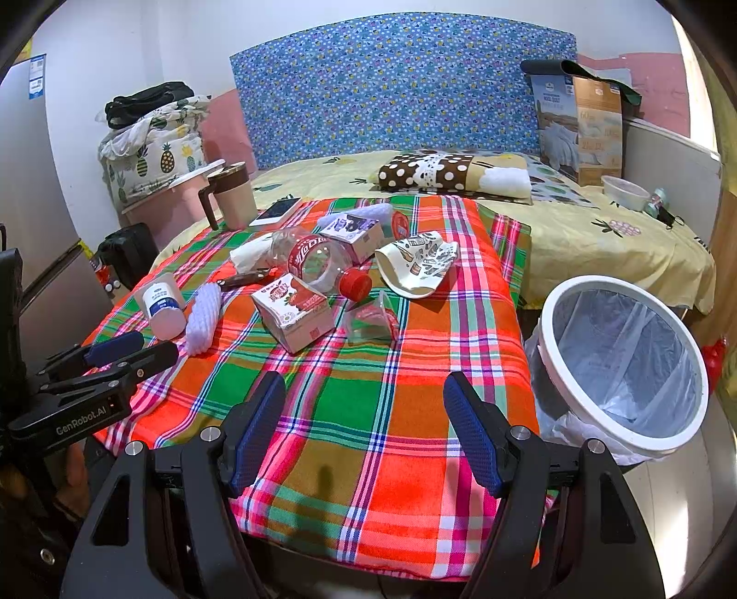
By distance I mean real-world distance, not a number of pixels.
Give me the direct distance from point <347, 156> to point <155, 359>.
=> 147 centimeters
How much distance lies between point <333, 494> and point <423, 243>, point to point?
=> 26 centimeters
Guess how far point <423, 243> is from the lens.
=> 30 centimeters
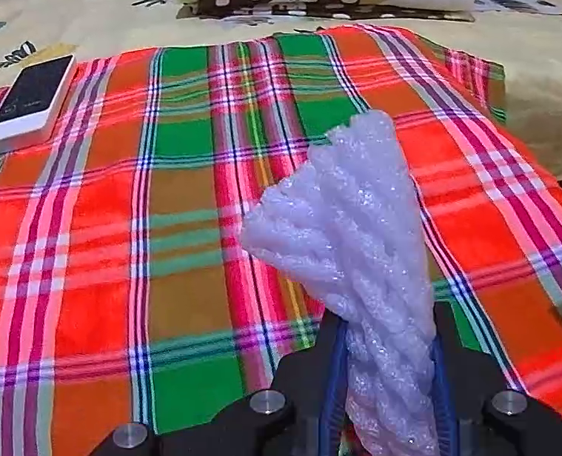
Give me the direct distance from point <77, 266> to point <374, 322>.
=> 20 centimeters
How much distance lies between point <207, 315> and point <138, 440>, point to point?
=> 14 centimeters
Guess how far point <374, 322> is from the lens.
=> 10 centimeters
